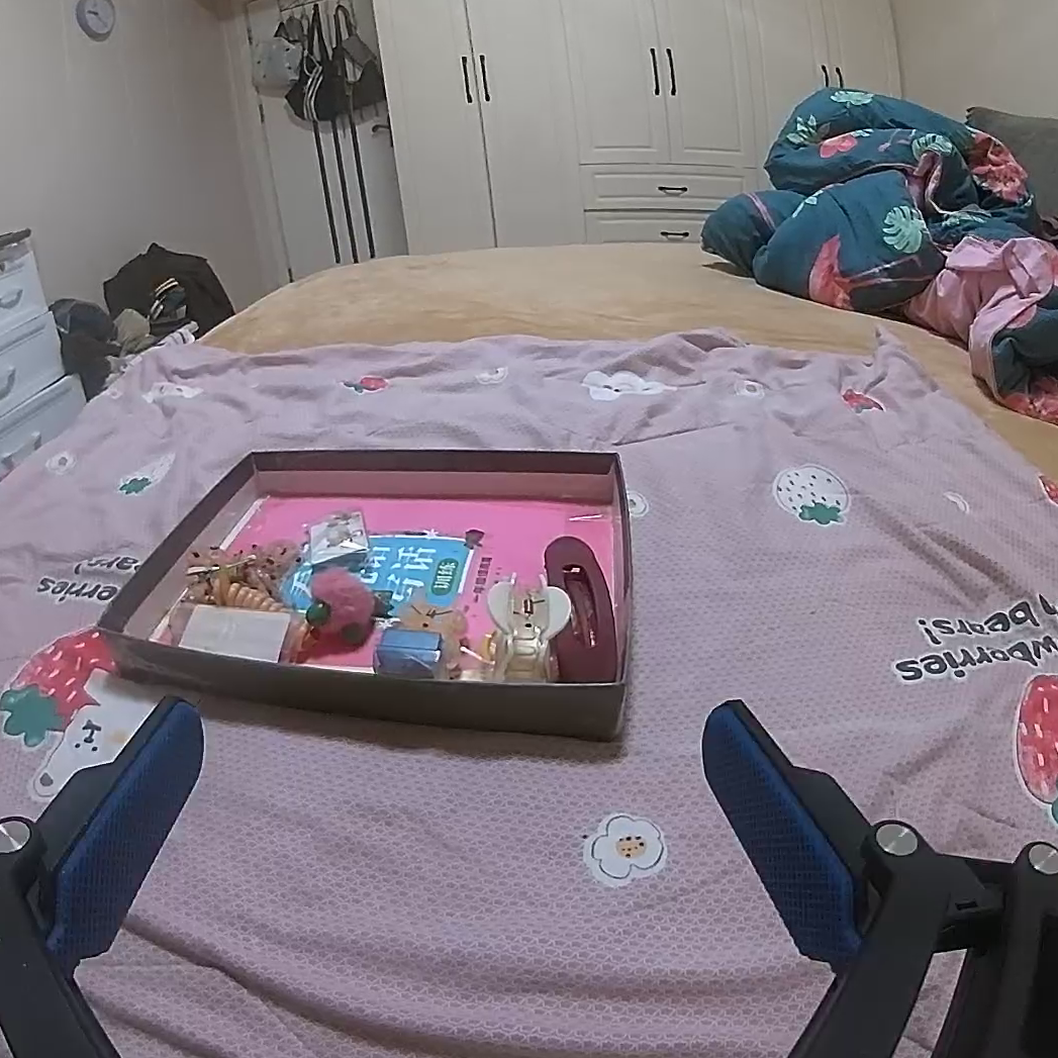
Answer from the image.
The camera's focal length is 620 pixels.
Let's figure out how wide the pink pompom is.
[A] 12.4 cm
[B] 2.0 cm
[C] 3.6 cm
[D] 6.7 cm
[C] 3.6 cm
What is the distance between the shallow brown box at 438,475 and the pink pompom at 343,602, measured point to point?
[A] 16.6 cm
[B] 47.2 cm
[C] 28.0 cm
[A] 16.6 cm
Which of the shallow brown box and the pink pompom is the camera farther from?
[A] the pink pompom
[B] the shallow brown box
[B] the shallow brown box
